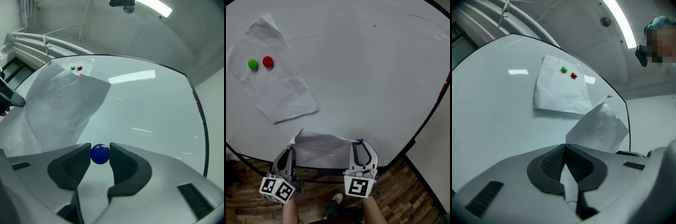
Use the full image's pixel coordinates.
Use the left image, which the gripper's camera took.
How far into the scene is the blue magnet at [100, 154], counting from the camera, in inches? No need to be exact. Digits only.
4

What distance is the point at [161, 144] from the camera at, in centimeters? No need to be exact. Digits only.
14

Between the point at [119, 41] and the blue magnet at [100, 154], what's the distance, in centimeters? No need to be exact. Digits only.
225

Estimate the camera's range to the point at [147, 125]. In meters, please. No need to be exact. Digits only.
0.16

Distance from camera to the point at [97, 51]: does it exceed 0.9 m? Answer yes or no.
Yes

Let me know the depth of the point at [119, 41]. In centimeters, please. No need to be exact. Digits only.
137

